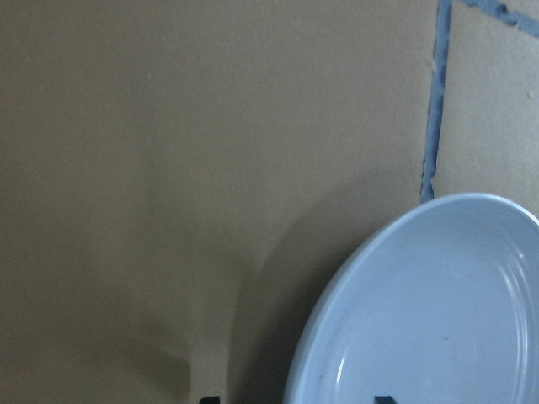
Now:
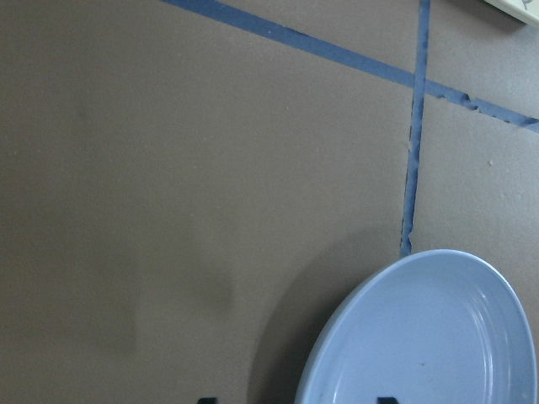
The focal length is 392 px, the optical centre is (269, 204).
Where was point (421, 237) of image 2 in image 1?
[446, 184]
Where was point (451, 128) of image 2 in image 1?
[485, 47]
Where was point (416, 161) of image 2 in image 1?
[441, 86]
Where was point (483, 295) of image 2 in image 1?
[520, 255]
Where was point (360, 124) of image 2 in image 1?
[371, 32]
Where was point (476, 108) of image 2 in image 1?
[515, 23]
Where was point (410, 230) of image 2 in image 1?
[433, 174]
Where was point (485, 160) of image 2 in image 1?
[524, 91]
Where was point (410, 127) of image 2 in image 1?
[434, 41]
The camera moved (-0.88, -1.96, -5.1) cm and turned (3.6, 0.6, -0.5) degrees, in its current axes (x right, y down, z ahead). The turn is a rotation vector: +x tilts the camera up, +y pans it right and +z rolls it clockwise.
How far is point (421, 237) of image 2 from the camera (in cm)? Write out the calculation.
Same point in image 1: (446, 184)
Lens distortion: small
Corrected for the turn = (446, 184) rotated by (-3.6, -0.6, 0.5) degrees = (441, 210)
Shift in y = 210 - 237 = -27 px
Pixels from centre = 210 - 204 = 6 px
Depth = (focal length * move down - pixels from centre * move ahead) / shift = (392 * (-1.96) - 6 * (-5.1)) / (-27) = (-768.32 - (-30.6)) / (-27) = -737.72 / (-27) = 27.3 cm
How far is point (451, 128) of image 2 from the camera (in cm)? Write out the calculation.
Same point in image 1: (485, 47)
Lens distortion: small
Corrected for the turn = (485, 47) rotated by (-3.6, -0.6, 0.5) degrees = (476, 78)
Shift in y = 78 - 128 = -50 px
Pixels from centre = 78 - 204 = -126 px
Depth = (focal length * move down - pixels from centre * move ahead) / shift = (392 * (-1.96) - (-126) * (-5.1)) / (-50) = (-768.32 - 642.6) / (-50) = -1410.92 / (-50) = 28.2 cm
